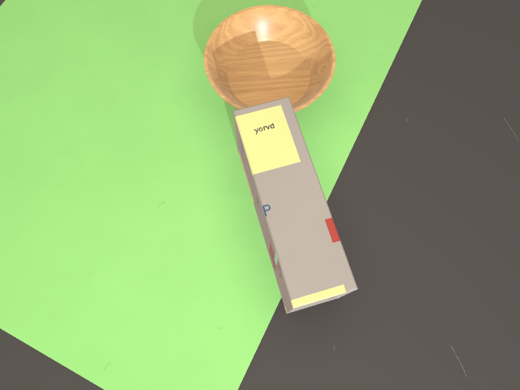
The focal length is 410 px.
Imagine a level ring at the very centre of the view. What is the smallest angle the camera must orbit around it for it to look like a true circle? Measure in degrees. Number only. 19
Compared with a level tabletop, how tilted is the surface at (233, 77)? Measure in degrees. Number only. 0
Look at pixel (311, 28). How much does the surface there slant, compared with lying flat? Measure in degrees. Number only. 65
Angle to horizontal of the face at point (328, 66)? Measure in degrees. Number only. 63
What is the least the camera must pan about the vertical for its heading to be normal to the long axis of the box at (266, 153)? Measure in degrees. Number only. 74
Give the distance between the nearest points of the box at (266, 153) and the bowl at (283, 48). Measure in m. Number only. 0.005
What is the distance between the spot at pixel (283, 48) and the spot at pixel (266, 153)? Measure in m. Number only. 0.130
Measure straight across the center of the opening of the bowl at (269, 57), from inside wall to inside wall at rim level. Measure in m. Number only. 0.094
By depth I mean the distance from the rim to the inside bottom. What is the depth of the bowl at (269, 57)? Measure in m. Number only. 0.022
